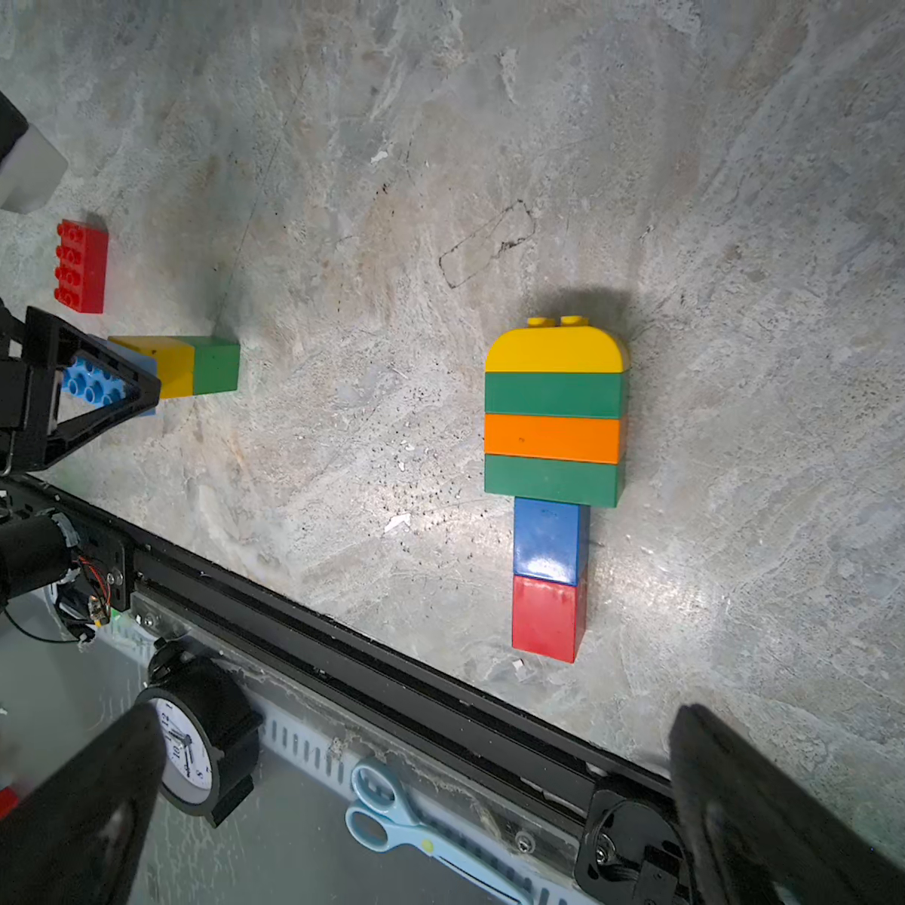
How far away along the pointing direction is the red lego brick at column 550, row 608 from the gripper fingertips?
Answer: About 5.2 inches along the axis.
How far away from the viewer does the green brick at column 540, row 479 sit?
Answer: About 9.7 inches from the camera.
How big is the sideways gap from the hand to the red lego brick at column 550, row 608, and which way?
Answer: Maybe 2.7 inches to the right.
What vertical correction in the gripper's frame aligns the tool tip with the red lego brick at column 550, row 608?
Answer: Move 3.7 inches down.
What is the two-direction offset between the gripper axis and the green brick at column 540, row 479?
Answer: It's 2.4 inches to the right and 1.4 inches down in the gripper's frame.
